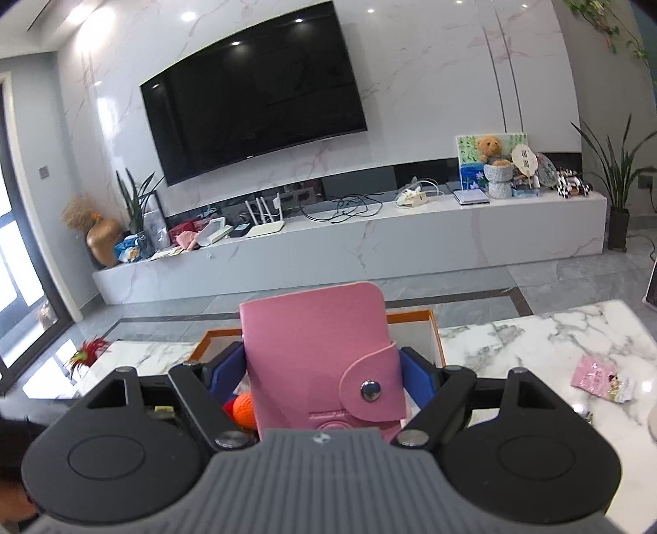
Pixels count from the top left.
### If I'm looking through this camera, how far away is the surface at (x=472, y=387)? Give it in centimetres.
8.1 cm

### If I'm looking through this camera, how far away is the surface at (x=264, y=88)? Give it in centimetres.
132.5 cm

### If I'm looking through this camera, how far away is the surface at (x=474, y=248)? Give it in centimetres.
144.6 cm

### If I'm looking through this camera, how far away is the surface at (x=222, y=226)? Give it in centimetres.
179.6 cm

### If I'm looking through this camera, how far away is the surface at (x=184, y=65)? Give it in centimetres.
128.0 cm

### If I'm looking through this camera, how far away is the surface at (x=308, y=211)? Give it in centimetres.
173.6 cm

